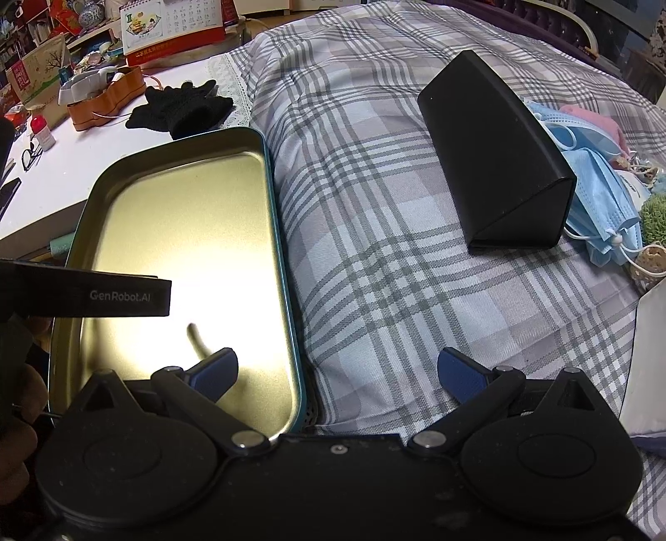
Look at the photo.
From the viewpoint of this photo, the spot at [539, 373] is 13 cm away.
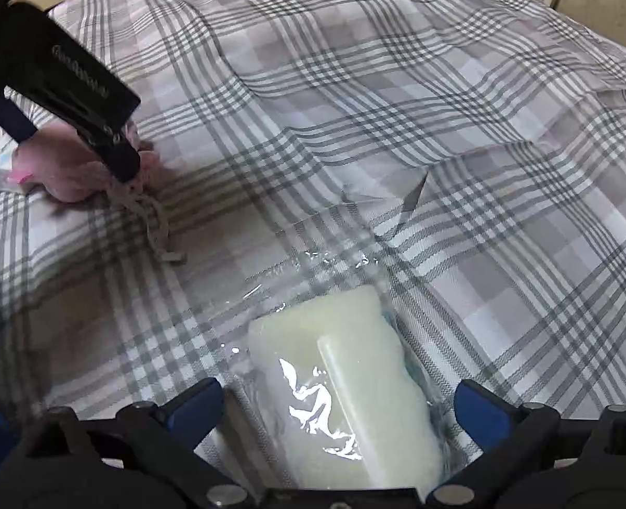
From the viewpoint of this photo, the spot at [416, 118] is 27 cm away.
